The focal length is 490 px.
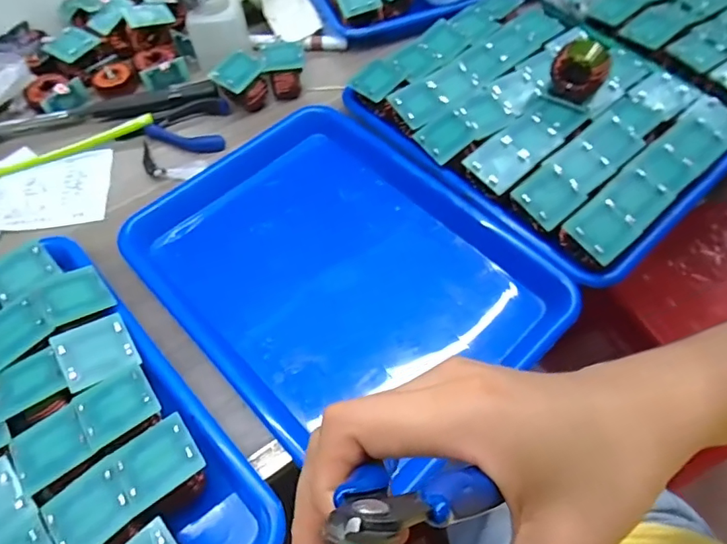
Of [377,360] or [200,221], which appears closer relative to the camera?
[377,360]

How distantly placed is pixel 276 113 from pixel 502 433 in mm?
506

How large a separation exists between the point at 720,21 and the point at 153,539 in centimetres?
74.2

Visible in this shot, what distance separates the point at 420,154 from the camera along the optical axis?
47.0cm

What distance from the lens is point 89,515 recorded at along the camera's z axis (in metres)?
0.30

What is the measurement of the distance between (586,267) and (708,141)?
0.589 ft

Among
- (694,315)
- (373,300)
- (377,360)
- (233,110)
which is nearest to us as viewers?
(377,360)

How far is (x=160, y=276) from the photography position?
1.350 ft

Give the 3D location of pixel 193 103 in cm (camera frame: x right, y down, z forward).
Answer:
(-19.1, -19.0, 55.0)

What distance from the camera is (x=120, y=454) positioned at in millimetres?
313

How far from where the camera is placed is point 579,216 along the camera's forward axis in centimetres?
39.2

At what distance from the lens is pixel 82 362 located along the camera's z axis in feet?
1.12

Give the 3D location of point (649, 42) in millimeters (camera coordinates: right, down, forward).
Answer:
(315, -253, 538)

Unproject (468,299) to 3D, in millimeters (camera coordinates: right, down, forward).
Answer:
(89, 23, 412)

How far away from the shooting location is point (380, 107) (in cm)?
51.1

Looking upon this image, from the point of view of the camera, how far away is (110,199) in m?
0.49

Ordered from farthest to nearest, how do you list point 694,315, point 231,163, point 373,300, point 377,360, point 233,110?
1. point 694,315
2. point 233,110
3. point 231,163
4. point 373,300
5. point 377,360

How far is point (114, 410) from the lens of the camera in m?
0.33

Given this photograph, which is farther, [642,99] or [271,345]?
[642,99]

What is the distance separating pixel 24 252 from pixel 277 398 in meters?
0.24

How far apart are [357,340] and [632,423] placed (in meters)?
0.27

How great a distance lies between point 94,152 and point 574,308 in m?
0.50

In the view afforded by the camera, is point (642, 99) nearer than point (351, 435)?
No
